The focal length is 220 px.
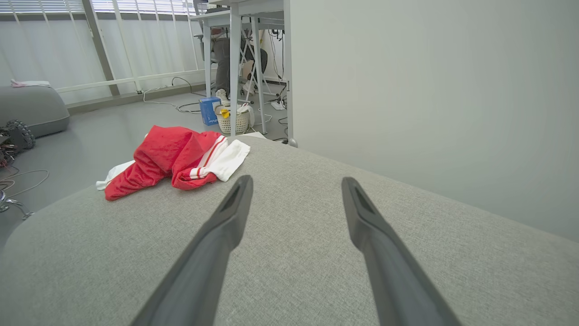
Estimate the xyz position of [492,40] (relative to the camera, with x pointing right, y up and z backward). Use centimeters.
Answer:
(33.6, 19.8, -35.0)

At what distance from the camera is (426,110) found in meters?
0.460

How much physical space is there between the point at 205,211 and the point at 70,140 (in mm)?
1894

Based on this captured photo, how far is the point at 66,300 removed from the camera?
206 mm

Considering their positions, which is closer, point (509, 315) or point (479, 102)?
point (509, 315)

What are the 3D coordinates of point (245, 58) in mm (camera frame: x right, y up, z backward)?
(-425, 1026, -2204)

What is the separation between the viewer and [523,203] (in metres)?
0.394

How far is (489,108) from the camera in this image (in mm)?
385

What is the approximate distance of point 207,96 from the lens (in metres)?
1.696

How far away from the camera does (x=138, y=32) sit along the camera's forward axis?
2.130 meters

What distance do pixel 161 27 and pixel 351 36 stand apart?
8.246 feet

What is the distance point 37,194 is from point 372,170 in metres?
1.464

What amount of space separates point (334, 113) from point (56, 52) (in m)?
2.494

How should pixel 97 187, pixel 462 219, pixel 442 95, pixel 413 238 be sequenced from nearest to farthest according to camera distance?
pixel 413 238 → pixel 462 219 → pixel 97 187 → pixel 442 95

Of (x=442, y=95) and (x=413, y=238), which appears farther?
(x=442, y=95)

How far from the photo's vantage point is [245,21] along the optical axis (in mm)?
1243

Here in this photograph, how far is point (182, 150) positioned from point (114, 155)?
127.5cm

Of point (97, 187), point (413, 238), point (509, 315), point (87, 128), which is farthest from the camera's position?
point (87, 128)

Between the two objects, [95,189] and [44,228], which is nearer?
[44,228]

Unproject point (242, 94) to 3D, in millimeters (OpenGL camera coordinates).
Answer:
(-501, 730, -2424)

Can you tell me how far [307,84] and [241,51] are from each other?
5.905 feet

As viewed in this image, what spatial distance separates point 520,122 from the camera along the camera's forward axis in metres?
0.361

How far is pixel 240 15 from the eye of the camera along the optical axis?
37.65 inches
